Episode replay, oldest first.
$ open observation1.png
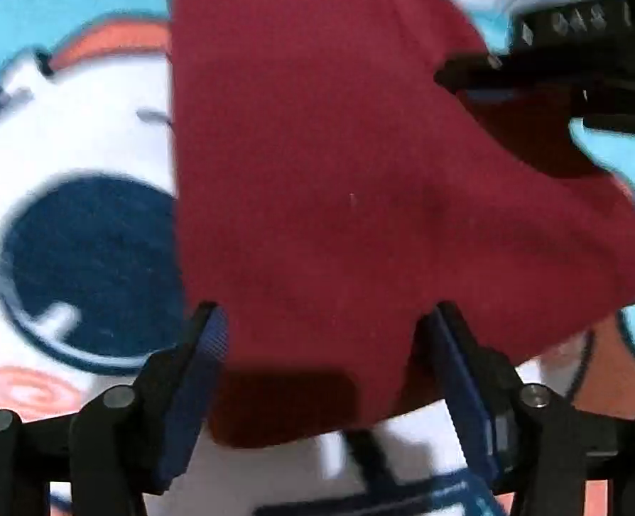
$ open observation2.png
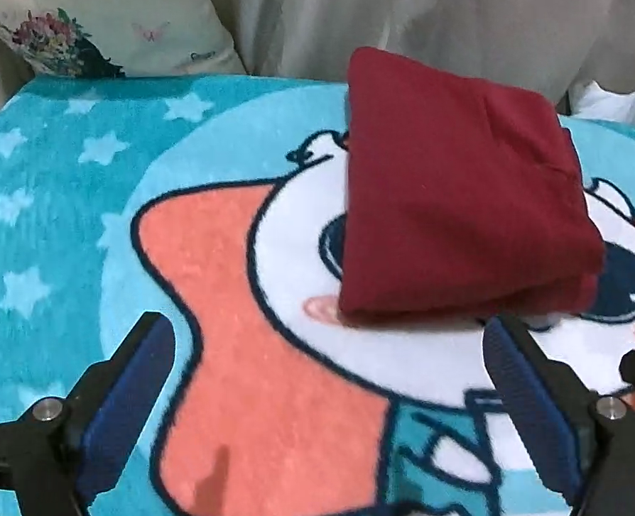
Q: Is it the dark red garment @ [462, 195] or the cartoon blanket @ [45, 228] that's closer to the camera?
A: The dark red garment is nearer.
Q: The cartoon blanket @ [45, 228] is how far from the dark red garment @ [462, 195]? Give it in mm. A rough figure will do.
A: Close to 351 mm.
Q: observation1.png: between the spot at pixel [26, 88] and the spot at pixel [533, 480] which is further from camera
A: The spot at pixel [26, 88] sits farther back.
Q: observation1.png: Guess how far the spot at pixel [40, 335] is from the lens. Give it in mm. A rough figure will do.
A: Maybe 155 mm.
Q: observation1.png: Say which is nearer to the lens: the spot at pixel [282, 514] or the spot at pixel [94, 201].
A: The spot at pixel [282, 514], by the look of it.
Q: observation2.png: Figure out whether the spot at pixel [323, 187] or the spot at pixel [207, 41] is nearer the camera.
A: It's the spot at pixel [323, 187].
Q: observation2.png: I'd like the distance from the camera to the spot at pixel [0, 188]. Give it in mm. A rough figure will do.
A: Roughly 375 mm.
